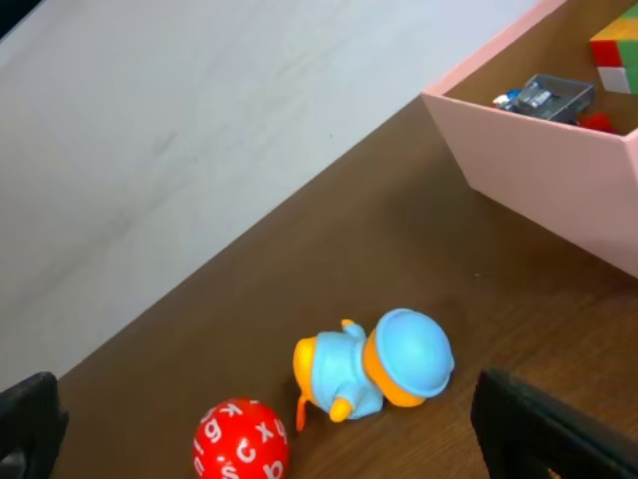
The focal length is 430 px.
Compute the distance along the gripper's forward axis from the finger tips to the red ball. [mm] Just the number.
114
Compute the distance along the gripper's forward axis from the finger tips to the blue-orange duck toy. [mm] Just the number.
142
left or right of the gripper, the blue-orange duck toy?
right
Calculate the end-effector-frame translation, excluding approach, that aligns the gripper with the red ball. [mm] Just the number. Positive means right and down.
[-19, 154]
